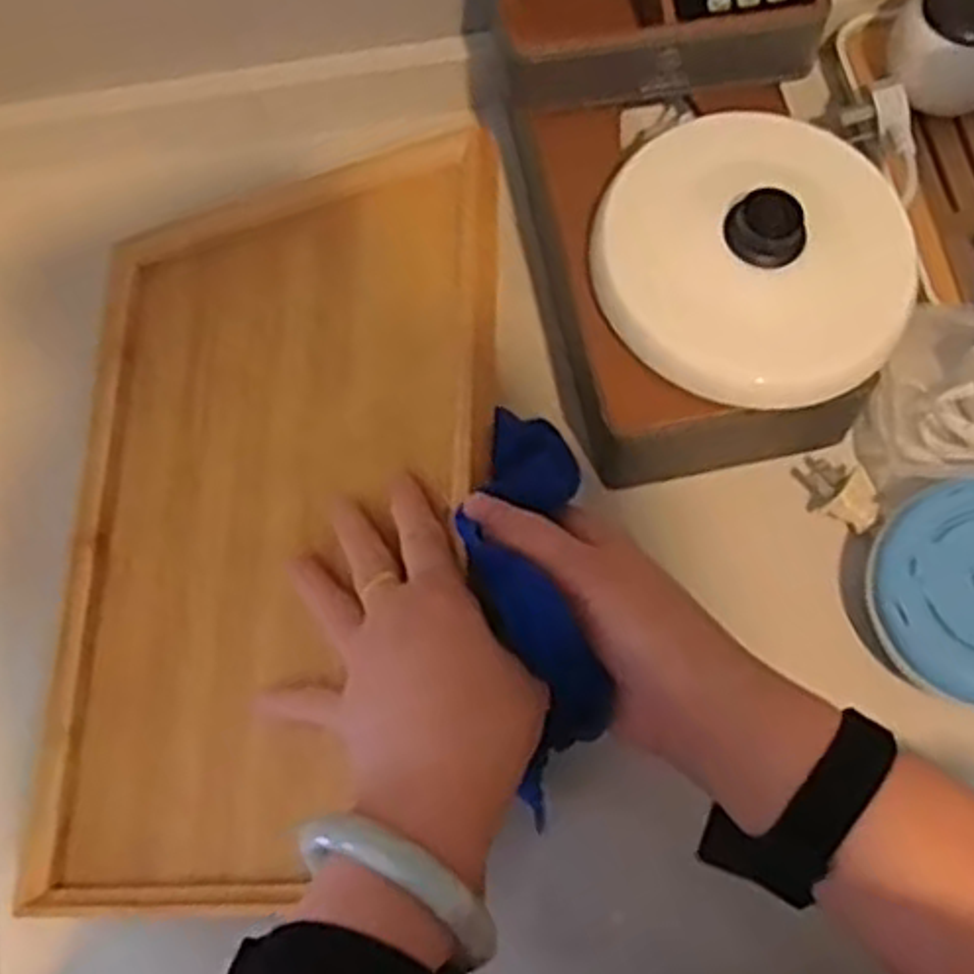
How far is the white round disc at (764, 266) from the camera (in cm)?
51.3
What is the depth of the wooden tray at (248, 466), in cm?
49.4
